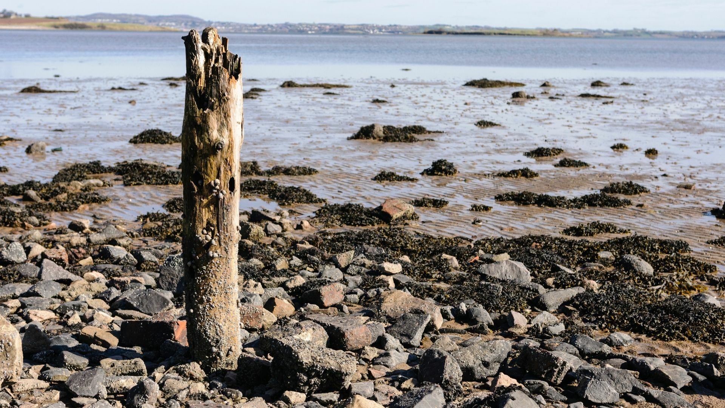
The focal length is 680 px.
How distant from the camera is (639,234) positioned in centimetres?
1407

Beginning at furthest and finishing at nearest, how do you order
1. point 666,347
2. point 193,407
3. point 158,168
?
point 158,168 → point 666,347 → point 193,407

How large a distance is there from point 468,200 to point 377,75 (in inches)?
1831

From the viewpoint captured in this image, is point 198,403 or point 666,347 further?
point 666,347

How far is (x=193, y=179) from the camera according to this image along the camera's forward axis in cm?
666

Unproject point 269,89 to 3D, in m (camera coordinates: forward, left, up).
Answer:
(45.31, 6.19, 7.56)

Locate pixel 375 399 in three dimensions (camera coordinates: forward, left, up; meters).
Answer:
(6.49, -0.12, -1.86)

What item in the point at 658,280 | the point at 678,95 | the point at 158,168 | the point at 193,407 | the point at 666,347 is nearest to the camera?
the point at 193,407

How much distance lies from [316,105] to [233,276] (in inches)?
1184

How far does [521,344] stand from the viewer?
8.16 m

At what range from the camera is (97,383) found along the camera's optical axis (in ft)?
20.9

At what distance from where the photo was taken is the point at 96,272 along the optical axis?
10500 mm

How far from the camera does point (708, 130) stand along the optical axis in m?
28.0

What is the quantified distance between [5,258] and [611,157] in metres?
17.9

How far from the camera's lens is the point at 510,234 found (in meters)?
14.0

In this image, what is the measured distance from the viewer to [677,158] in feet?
72.2

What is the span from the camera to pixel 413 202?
16.1 meters

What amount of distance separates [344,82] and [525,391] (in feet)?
157

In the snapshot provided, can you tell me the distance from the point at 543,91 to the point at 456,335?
40.2m

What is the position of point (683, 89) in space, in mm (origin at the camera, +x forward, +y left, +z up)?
(48375, -22695, 8072)

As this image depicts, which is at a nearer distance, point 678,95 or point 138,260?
point 138,260

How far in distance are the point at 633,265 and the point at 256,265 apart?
6.34 meters

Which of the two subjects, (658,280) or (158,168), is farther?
(158,168)
